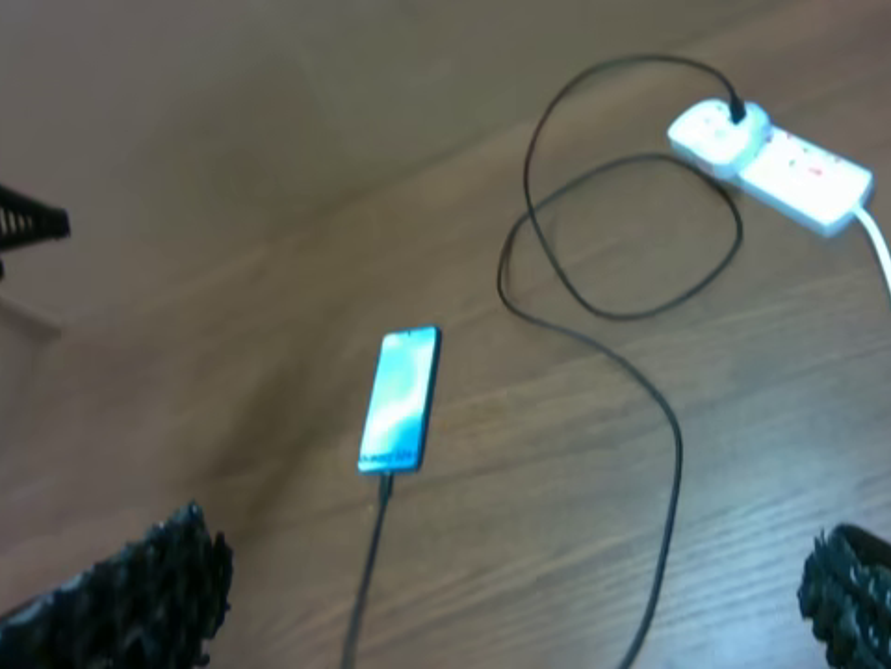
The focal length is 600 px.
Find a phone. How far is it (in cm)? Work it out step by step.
Pixel: (394, 430)
Edge pixels: (387, 472), (416, 328)
Span in the image = sqrt((416 - 387)**2 + (472 - 328)**2) = 147 px
Physical span ~ 15.8 cm
Distance = focal length * physical span / span in the image = 600 * 15.8 / 147 = 64.5 cm
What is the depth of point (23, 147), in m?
0.75
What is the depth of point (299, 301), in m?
0.80
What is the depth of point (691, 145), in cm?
56.7
